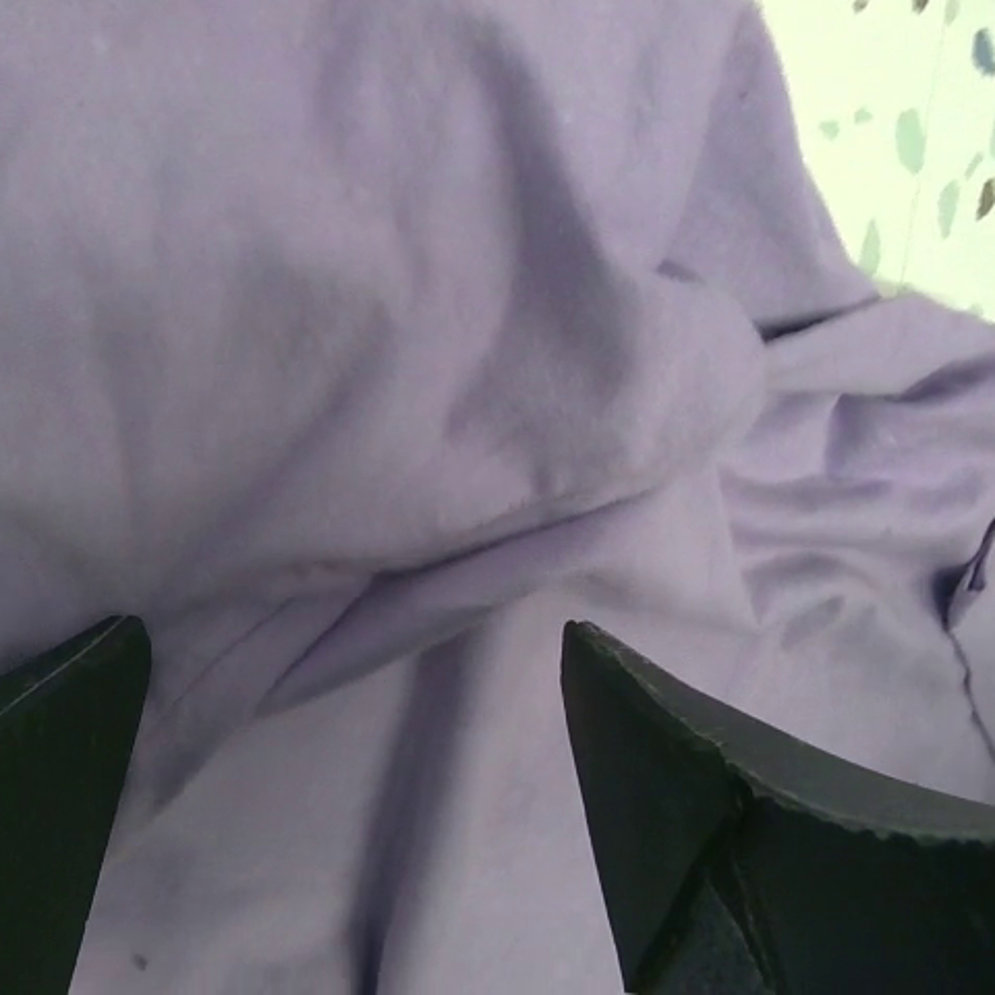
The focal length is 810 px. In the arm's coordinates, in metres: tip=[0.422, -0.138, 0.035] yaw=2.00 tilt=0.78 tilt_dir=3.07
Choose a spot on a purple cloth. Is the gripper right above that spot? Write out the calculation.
Purple cloth: pixel (363, 343)
Spot straight below the gripper: (305, 602)
Error right in the image ≈ 0.012 m
Error up in the image ≈ 0.054 m
Image right, in the arm's axes = (cos(yaw), sin(yaw)) = (cos(2.00), sin(2.00)) = (-0.416, 0.909)
Image up, in the arm's axes = (-sin(yaw), cos(yaw)) = (-0.909, -0.416)
Move = error right × image right + error up × image up = 0.012 × (-0.416, 0.909) + 0.054 × (-0.909, -0.416) = (-0.054, -0.012) m
Target = tip + move = (0.422, -0.138) + (-0.054, -0.012) = (0.368, -0.150) m
Distance to move = √((-0.054)² + (-0.012)²) = 0.055 m
Lined up (within 0.02 m)? 0.055 ≥ 0.02, so no
